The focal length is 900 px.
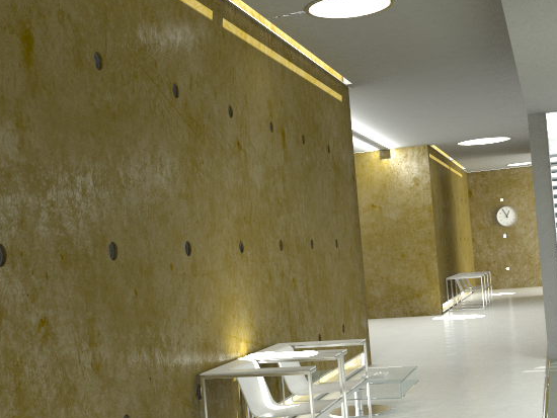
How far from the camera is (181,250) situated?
5540mm

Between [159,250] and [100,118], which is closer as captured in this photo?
[100,118]

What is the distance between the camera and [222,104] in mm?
6491

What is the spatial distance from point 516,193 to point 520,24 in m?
19.5

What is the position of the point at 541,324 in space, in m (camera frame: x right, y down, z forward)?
(4.05, 1.78, 13.75)

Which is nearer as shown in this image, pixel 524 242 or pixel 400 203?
pixel 400 203

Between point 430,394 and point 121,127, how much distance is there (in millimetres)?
4438

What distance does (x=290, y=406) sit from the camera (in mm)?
5907

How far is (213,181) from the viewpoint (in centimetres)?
617

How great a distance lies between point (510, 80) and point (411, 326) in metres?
5.50

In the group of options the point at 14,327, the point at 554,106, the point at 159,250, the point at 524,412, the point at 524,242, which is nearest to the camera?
the point at 14,327

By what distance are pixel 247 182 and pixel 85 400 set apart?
2907mm

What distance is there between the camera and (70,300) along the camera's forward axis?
13.9 ft

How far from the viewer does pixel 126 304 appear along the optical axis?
4.76 metres

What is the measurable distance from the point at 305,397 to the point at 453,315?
10030 mm

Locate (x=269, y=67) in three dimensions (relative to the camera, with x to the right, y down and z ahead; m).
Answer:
(-0.07, -1.21, 7.72)

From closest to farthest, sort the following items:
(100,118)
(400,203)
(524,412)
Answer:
(100,118) < (524,412) < (400,203)

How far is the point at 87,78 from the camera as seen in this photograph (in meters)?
4.61

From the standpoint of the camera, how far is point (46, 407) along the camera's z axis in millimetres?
3940

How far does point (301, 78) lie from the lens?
28.5 feet

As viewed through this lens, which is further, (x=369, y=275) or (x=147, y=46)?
(x=369, y=275)

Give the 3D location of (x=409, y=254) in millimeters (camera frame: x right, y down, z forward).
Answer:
(2547, 887, 17401)

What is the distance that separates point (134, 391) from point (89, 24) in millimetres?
1934
